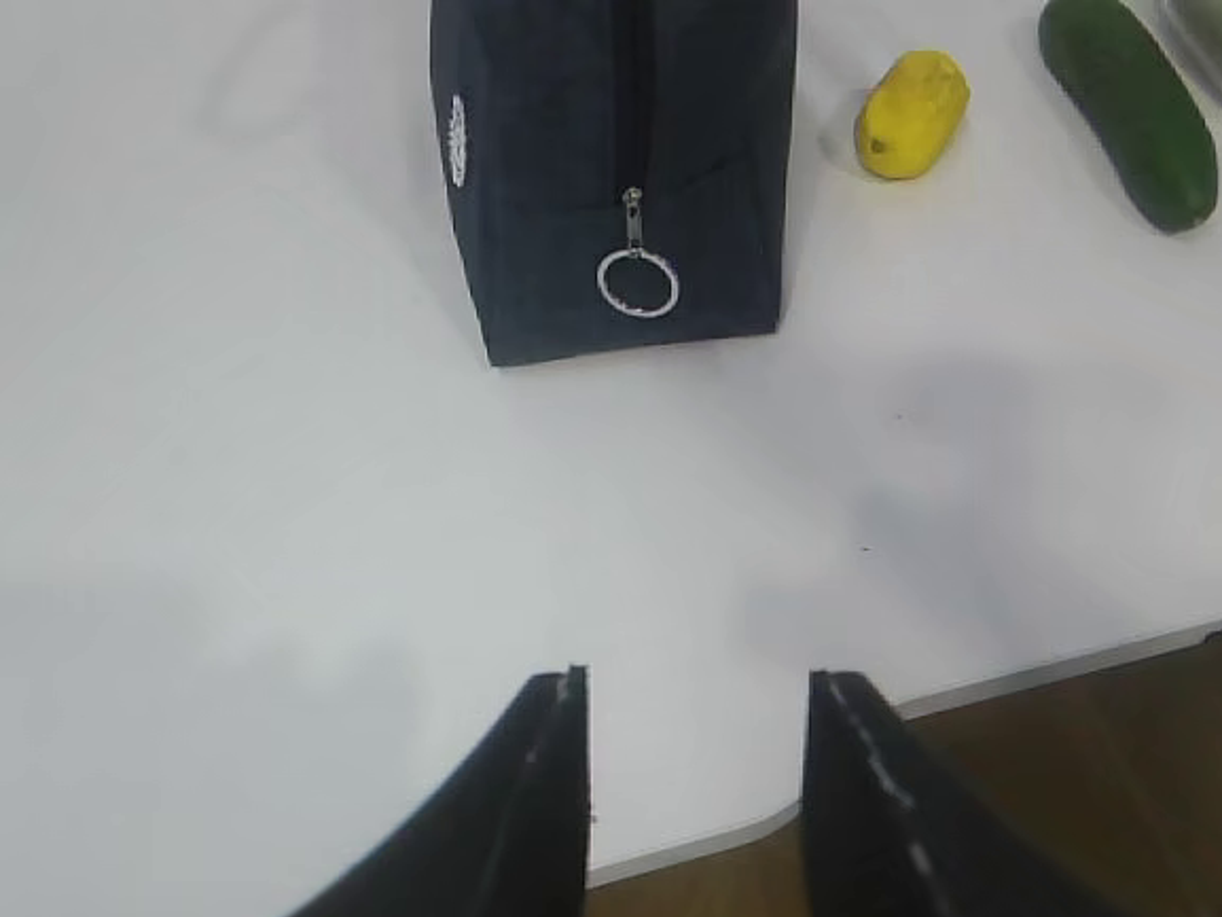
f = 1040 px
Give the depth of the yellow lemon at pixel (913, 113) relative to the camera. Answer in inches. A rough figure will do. 18
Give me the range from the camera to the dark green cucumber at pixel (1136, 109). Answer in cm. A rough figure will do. 48
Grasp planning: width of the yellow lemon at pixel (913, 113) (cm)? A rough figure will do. 4
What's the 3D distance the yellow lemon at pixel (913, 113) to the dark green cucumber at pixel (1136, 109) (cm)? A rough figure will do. 10
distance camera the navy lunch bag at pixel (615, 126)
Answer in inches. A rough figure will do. 13
